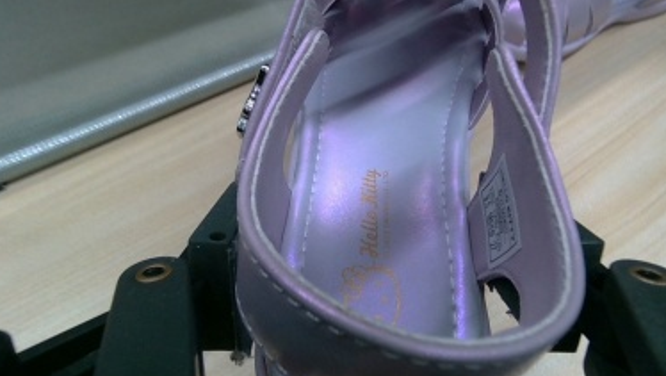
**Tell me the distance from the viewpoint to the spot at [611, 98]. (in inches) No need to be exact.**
8 in.

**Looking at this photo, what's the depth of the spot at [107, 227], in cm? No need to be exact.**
16 cm.

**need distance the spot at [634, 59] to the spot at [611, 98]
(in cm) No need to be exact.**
4 cm.

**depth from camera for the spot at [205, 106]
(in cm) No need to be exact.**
20 cm.

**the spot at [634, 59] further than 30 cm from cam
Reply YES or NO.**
NO.

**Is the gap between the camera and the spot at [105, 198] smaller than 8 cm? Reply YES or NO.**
NO.

